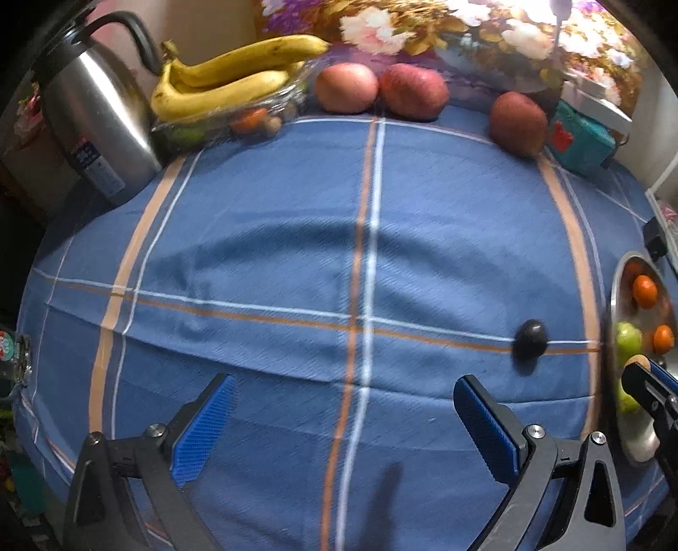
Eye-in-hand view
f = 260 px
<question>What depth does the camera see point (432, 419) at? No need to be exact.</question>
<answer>6 inches</answer>
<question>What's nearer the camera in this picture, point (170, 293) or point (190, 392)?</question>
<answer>point (190, 392)</answer>
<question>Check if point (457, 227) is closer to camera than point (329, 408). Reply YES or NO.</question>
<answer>NO</answer>
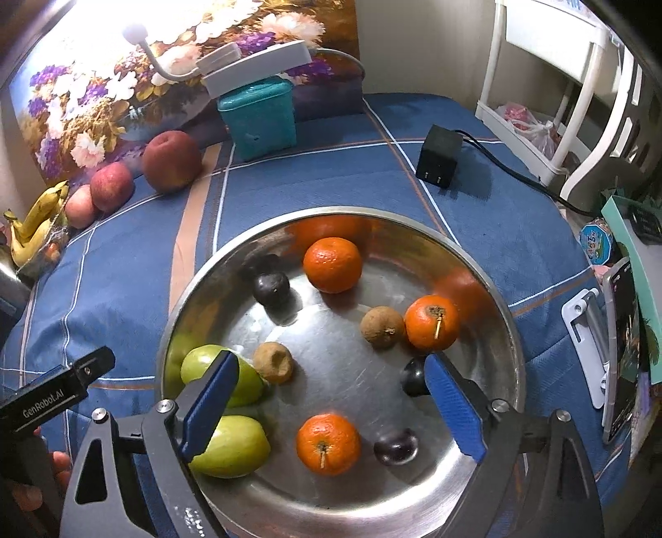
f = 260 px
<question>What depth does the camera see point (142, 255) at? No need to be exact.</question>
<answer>8 inches</answer>
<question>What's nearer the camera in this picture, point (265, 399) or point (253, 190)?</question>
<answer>point (265, 399)</answer>
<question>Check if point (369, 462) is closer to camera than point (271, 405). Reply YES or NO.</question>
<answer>YES</answer>
